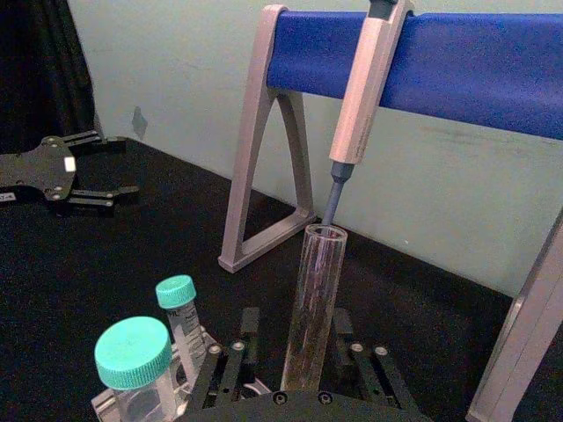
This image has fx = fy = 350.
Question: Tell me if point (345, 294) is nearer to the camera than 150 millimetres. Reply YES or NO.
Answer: NO

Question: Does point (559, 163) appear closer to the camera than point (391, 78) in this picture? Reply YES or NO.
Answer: NO

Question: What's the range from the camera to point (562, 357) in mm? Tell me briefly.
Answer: Looks like 307 millimetres.

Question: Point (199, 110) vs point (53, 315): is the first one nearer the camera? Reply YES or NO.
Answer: NO

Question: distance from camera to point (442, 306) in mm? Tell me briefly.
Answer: Maybe 359 millimetres.

